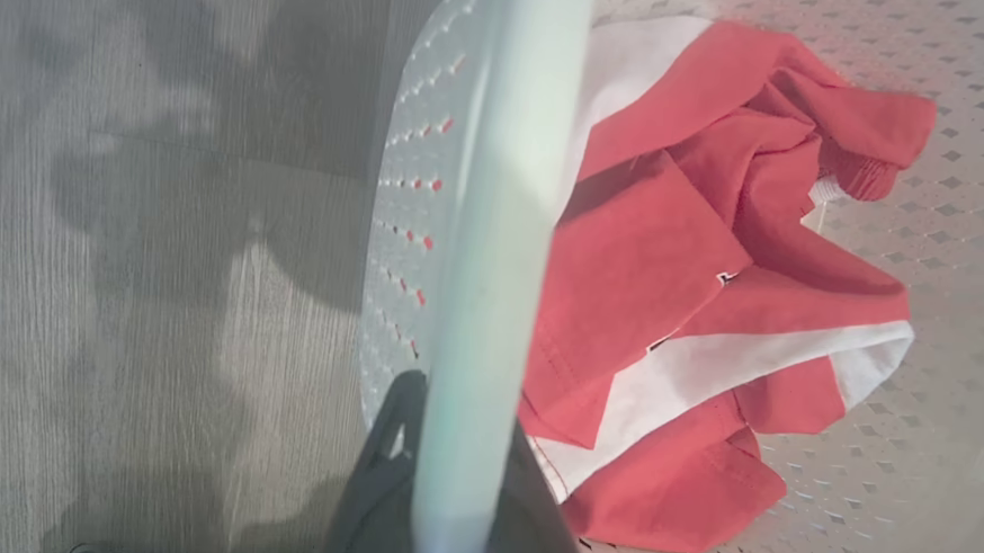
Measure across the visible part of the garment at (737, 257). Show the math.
Physical size ≈ 19.7 cm
Endpoints: (679, 551), (782, 35)
Size in the image = √((782 - 679)² + (551 - 35)²) = 526 px
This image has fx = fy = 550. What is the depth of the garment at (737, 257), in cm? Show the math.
Distance from the camera = focal length × physical size / size in the image = 550 × 19.7 / 526 = 20.6 cm
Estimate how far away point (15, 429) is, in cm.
37.5
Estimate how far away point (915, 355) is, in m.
0.251
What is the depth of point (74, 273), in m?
0.364
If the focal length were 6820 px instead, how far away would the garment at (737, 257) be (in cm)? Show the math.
Distance from the camera = focal length × physical size / size in the image = 6820 × 19.7 / 526 = 255.4 cm
